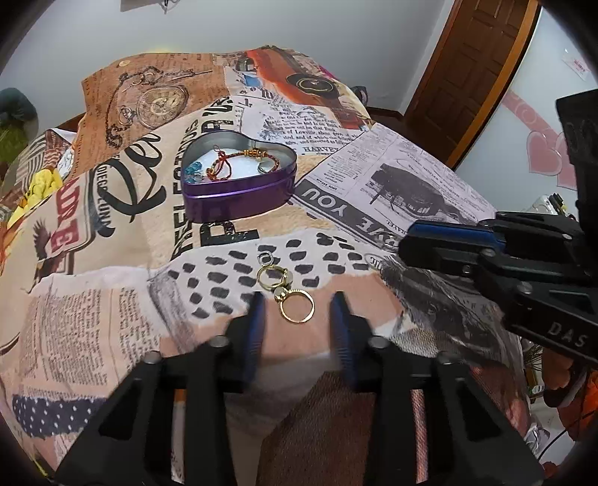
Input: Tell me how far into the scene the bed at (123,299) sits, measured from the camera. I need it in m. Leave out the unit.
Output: 0.12
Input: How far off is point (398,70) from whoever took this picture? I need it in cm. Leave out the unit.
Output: 145
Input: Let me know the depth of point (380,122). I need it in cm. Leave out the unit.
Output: 175
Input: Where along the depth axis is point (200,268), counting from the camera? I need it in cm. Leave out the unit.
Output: 14
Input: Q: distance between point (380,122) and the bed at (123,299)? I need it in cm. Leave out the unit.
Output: 214
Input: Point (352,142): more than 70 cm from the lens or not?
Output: no
